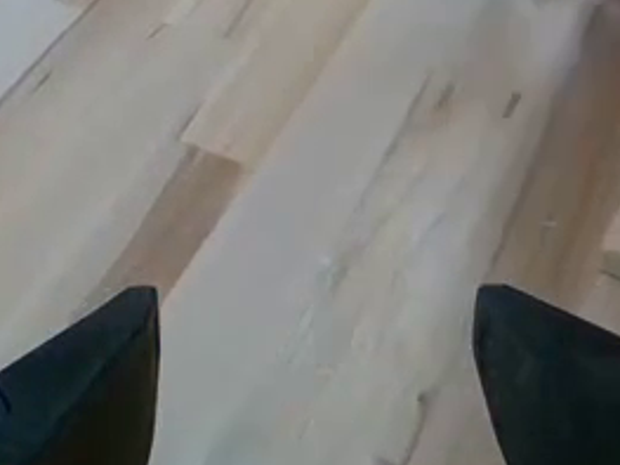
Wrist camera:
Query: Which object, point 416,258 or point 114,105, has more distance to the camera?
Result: point 114,105
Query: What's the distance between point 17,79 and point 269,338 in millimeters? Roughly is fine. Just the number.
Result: 186
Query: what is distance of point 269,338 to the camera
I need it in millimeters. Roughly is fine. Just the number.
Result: 263
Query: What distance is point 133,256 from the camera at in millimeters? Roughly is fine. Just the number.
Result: 286
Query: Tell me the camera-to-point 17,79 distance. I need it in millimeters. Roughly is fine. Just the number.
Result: 348
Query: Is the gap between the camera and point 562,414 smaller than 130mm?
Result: Yes.
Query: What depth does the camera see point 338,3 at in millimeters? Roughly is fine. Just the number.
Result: 360
